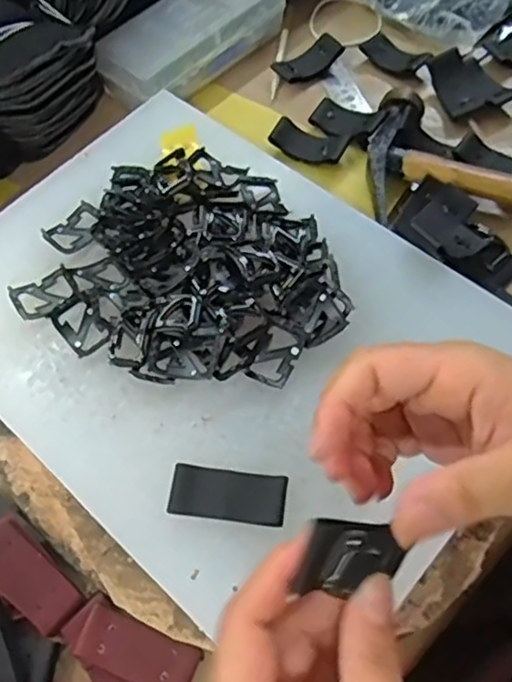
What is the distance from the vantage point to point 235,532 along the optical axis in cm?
33.0

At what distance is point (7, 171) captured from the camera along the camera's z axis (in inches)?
19.16

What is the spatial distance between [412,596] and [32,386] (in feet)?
0.79

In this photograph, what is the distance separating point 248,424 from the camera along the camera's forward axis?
1.181ft

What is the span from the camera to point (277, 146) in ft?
1.59

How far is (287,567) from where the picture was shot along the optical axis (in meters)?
0.22

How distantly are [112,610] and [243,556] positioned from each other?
0.08 meters

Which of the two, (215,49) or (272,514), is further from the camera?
(215,49)

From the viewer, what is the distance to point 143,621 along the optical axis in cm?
33.2

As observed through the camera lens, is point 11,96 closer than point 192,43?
Yes

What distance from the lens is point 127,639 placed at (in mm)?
332

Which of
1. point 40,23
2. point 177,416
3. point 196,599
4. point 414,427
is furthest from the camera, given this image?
point 40,23

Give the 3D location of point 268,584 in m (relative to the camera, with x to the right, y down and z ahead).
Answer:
(0.004, 0.082, 0.217)

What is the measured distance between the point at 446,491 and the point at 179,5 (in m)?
0.46

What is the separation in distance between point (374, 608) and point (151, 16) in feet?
1.57

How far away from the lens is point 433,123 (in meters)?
0.51

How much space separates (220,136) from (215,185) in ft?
0.16

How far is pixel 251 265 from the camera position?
15.16 inches

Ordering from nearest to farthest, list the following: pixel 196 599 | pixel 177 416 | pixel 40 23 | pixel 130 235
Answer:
1. pixel 196 599
2. pixel 177 416
3. pixel 130 235
4. pixel 40 23

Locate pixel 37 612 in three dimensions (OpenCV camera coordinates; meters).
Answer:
(-0.115, 0.143, 0.337)

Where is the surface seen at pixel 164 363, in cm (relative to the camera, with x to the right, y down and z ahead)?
(-5.3, 1.3, 37.2)

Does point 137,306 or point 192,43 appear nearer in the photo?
point 137,306

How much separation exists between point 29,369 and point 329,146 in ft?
0.89
